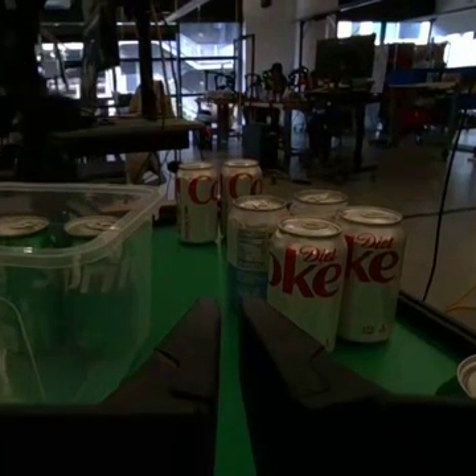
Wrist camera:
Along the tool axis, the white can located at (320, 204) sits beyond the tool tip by 0.324 m.
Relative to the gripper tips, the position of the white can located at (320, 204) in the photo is higher.
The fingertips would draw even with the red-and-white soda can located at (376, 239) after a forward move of 0.248 m.
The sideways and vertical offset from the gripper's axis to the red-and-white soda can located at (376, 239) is 0.160 m right and 0.074 m down.
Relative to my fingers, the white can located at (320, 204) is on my right.
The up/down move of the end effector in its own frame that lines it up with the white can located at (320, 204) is 0.064 m down.
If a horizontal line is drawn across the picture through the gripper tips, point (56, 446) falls below it.
